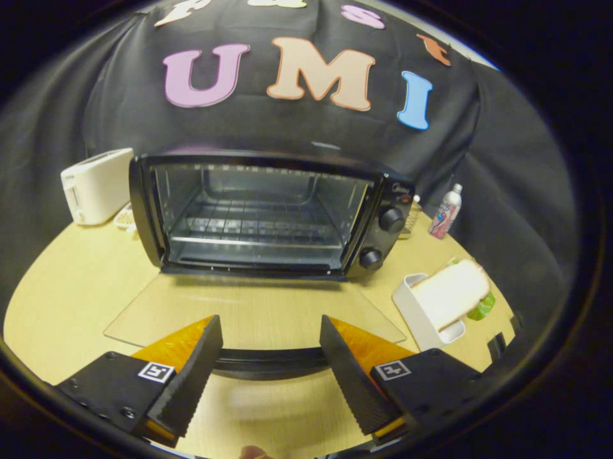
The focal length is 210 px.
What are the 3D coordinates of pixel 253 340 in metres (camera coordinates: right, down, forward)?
(-0.059, 0.152, 0.210)

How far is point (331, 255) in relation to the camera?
0.314m

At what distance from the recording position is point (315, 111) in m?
0.576

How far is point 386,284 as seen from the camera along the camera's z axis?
1.109 ft

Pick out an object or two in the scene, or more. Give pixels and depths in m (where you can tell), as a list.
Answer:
- white holder [424,315]: 0.236 m
- white pop-up toaster [97,185]
- small bottle [446,211]: 0.517 m
- black toaster oven [271,213]
- round table [73,293]

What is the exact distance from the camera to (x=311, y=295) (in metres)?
0.291

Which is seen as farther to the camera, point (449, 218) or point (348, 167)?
point (449, 218)

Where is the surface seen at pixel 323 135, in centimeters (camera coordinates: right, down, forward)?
(6.7, -36.0, 63.5)

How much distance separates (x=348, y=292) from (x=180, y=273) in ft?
0.824

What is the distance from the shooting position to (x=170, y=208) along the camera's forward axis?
232 mm

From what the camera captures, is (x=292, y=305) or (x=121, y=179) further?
(x=121, y=179)

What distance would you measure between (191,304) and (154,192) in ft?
0.565

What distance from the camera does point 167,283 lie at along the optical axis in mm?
248

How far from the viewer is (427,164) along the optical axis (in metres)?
0.764

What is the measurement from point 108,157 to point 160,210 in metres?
0.319

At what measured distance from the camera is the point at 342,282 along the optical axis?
32.6 cm

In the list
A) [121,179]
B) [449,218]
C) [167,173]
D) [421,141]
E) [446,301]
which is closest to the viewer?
[167,173]

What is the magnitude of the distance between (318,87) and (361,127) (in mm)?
213
